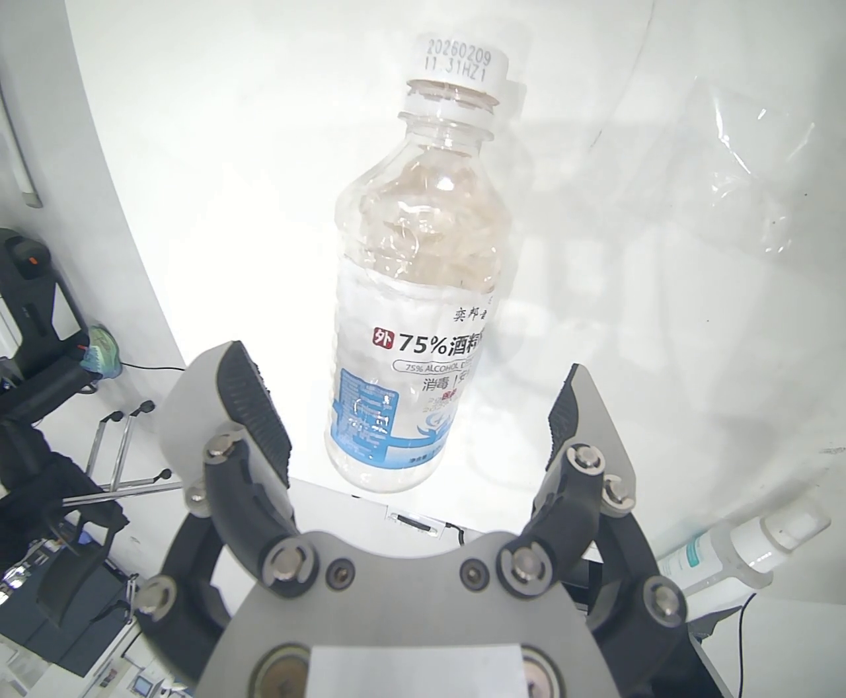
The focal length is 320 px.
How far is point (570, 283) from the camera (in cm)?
14.3
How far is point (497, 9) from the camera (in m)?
0.103
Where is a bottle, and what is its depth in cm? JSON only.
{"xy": [424, 221], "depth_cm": 9.7}
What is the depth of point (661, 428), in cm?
16.6
